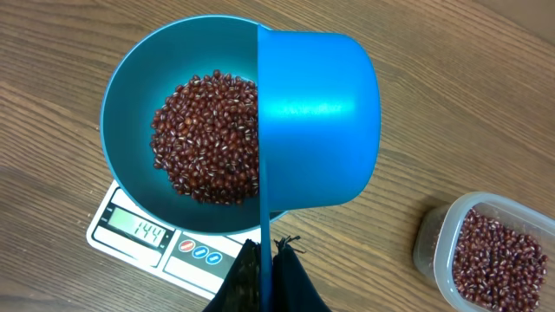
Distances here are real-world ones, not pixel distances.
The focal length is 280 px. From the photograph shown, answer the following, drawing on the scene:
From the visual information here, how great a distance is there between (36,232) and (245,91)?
0.794ft

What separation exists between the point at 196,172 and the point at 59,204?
150 millimetres

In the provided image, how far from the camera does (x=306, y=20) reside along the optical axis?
344 millimetres

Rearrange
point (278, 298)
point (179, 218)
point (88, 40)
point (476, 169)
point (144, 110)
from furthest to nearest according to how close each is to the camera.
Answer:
1. point (476, 169)
2. point (88, 40)
3. point (144, 110)
4. point (179, 218)
5. point (278, 298)

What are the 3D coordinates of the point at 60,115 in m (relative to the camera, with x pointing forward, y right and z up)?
(0.285, -0.220, 0.040)

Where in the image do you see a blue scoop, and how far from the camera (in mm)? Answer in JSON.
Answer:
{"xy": [316, 130], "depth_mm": 97}

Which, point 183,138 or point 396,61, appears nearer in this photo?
point 183,138

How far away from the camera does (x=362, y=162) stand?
105 mm

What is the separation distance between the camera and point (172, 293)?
0.278 meters

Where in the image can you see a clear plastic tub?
(427, 243)

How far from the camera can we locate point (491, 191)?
35.0 cm

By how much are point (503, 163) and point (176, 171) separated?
397mm

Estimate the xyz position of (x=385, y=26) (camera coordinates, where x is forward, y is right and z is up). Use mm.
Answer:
(361, 142, 166)

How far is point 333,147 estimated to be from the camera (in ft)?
0.327

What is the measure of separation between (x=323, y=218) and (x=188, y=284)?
0.153 meters

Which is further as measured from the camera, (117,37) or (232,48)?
(117,37)

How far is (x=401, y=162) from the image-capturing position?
13.25 inches

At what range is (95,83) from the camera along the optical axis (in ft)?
0.967

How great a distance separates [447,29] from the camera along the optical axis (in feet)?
1.230
